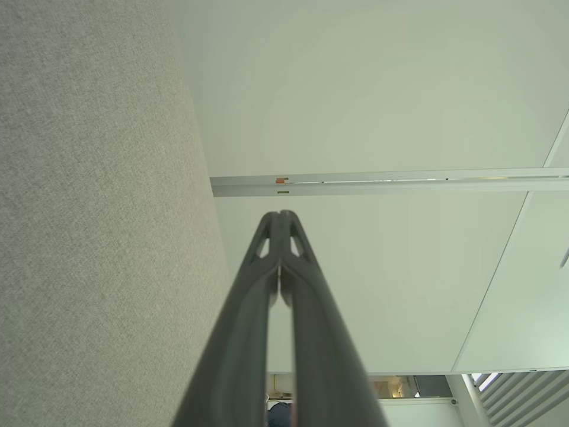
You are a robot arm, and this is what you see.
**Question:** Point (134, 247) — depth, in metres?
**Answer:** 0.260 m

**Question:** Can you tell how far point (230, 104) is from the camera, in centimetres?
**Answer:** 73.4 cm

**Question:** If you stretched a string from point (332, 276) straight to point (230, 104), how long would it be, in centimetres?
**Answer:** 70.6 cm

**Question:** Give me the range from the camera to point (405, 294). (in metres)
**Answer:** 1.146 m

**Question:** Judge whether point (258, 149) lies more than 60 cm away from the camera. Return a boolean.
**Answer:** true

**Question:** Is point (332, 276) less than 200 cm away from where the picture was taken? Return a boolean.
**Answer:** true

